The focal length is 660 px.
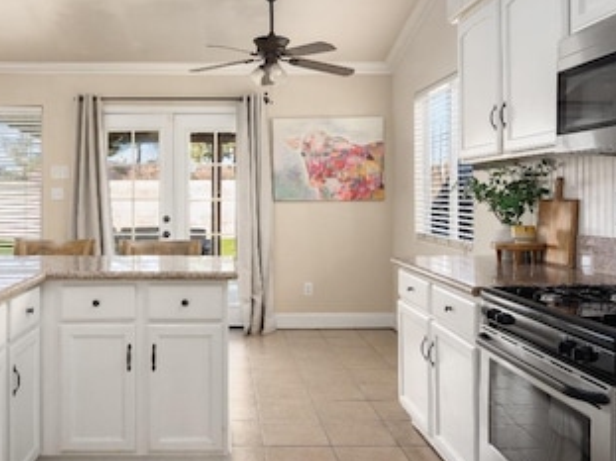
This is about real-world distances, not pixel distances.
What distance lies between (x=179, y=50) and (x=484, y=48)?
3083 mm

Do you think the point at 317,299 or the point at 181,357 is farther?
the point at 317,299

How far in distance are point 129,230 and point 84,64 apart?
155 centimetres

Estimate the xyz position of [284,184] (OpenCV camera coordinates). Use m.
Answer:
(-0.23, -0.42, 5.96)

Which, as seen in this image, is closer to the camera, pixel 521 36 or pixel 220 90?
pixel 521 36

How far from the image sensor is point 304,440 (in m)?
3.41

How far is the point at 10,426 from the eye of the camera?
244 centimetres

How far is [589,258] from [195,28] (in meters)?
3.43

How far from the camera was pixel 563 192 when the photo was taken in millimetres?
3290

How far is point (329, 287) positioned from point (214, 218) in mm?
1219

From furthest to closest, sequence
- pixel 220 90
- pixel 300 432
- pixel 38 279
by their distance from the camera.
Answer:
pixel 220 90 → pixel 300 432 → pixel 38 279

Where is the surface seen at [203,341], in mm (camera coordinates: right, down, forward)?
(-478, 495, 2935)

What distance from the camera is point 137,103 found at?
5.71m

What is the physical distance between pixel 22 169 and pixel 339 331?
3.21 m

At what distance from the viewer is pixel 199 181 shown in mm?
5871

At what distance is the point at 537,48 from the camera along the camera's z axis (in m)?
2.70

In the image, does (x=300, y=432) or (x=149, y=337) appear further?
(x=300, y=432)

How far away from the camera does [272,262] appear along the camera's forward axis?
19.4 ft

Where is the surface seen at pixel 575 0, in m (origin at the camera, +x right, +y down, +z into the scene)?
(0.93, -0.82, 2.45)

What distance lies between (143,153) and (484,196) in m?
3.34

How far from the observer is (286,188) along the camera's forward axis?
5964 millimetres

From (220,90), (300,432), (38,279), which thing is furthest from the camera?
(220,90)

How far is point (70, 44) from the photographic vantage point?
17.3 feet
